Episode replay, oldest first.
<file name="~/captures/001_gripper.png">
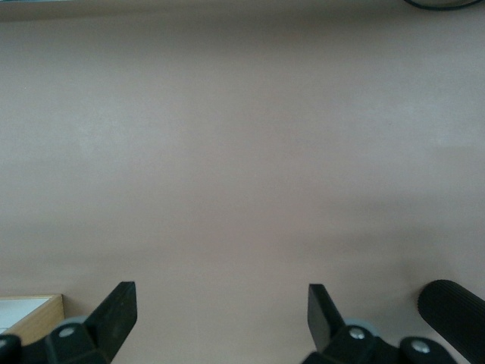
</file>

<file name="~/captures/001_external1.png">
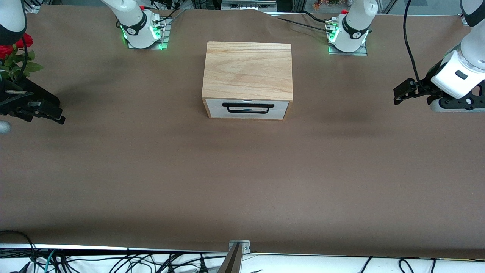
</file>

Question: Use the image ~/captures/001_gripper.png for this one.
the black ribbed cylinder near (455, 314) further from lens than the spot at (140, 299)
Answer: no

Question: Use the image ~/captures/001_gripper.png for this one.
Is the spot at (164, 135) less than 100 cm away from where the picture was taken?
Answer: yes

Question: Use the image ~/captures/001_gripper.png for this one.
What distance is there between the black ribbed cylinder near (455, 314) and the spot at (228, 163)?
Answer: 45.9 cm

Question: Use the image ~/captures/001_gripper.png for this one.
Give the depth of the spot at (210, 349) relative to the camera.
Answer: 58.5 cm

